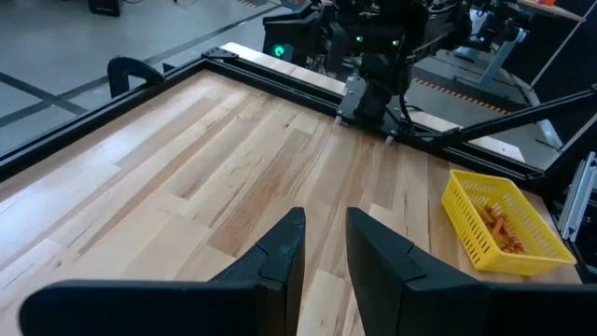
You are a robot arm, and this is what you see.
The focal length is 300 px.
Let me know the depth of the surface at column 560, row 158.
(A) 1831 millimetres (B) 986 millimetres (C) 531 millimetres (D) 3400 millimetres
(C)
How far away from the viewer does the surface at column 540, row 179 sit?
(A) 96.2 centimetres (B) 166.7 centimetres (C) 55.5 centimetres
(C)
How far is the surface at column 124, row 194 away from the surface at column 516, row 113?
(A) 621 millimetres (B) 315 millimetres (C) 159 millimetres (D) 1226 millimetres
(A)
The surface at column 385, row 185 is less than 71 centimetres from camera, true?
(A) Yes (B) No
(A)
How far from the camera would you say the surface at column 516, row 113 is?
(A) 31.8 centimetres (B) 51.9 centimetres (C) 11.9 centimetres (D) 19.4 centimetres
(B)
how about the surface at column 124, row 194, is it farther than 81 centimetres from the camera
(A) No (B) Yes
(A)
